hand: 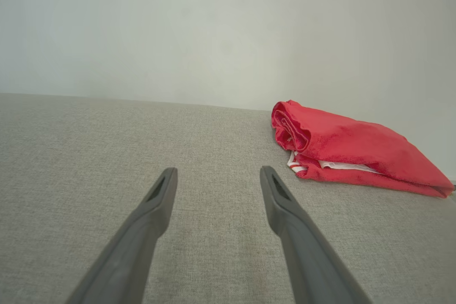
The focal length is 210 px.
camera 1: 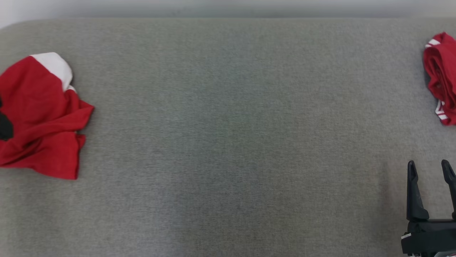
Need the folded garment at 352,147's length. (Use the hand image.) 0.222 m
